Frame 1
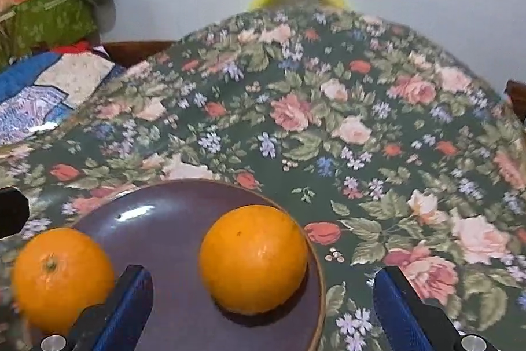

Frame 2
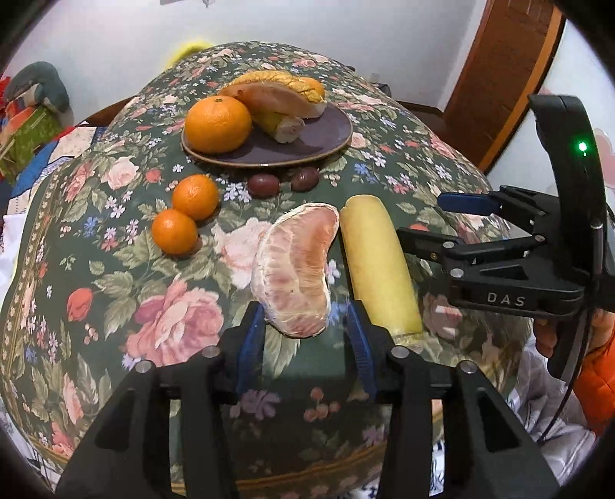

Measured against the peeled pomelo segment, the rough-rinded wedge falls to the right in the image.
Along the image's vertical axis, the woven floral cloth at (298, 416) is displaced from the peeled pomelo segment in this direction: down.
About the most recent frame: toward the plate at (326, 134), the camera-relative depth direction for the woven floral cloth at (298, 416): farther
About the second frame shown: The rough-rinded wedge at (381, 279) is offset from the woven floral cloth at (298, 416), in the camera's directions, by 4.4 cm to the right, 6.7 cm up and 2.6 cm forward.
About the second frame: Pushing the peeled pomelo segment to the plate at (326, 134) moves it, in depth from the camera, farther
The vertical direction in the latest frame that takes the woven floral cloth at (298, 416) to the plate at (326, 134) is up.
